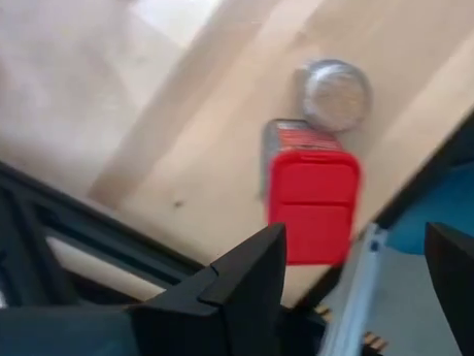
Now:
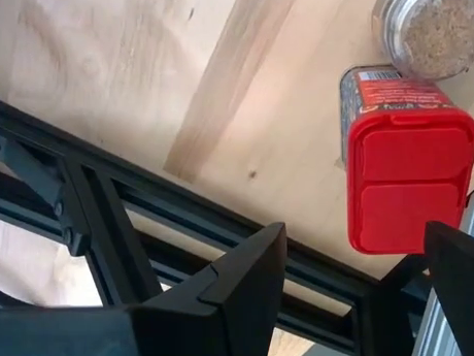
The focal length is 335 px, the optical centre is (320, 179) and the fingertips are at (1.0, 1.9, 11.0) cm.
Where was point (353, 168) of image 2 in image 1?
[273, 192]
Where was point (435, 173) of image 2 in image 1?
[333, 198]
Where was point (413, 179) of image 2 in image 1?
[317, 201]
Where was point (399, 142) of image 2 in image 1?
[307, 173]
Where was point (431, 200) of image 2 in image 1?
[330, 219]
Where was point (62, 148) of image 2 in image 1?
out of view
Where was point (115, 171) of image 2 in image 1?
[35, 194]
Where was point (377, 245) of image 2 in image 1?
[296, 256]
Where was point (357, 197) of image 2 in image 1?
[276, 214]
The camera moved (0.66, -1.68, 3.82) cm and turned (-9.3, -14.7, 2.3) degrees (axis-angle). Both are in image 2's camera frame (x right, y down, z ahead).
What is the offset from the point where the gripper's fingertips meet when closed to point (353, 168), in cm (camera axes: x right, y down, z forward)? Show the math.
Same point in image 1: (273, 192)
Lens distortion: small
With the camera's turn undone = (273, 192) rotated by (9.3, 14.7, -2.3) degrees = (359, 137)
Disparity in y = 137 - 168 = -31 px
Pixels from centre = 137 - 179 = -42 px
Depth = (focal length * move down - pixels from centre * move ahead) / disparity = (335 * (-1.68) - (-42) * 3.82) / (-31) = (-562.8 - (-160.44)) / (-31) = -402.36 / (-31) = 13.0 cm
Right of the camera = (x - centre x) * depth / focal length = (353 - 320) * 13.0 / 335 = 1.3 cm
Down from the camera = (y - centre y) * depth / focal length = (168 - 179) * 13.0 / 335 = -0.4 cm
From the fingertips = (right, down, depth) - fingertips = (1.3, -0.4, 13.0) - (1.0, 1.9, 11.0) = (0.3, -2.3, 2.0) cm
If I closed now, would that point be between the fingertips? no
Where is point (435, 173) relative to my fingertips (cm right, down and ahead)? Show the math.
Same point in image 1: (333, 198)
Lens distortion: small
With the camera's turn undone = (333, 198) rotated by (9.3, 14.7, -2.3) degrees = (422, 140)
Disparity in y = 140 - 173 = -33 px
Pixels from centre = 140 - 179 = -39 px
Depth = (focal length * move down - pixels from centre * move ahead) / disparity = (335 * (-1.68) - (-39) * 3.82) / (-33) = (-562.8 - (-148.98)) / (-33) = -413.82 / (-33) = 12.5 cm
Right of the camera = (x - centre x) * depth / focal length = (435 - 320) * 12.5 / 335 = 4.3 cm
Down from the camera = (y - centre y) * depth / focal length = (173 - 179) * 12.5 / 335 = -0.2 cm
From the fingertips = (right, down, depth) - fingertips = (4.3, -0.2, 12.5) - (1.0, 1.9, 11.0) = (3.3, -2.1, 1.5) cm
If I closed now, would that point be between the fingertips? no
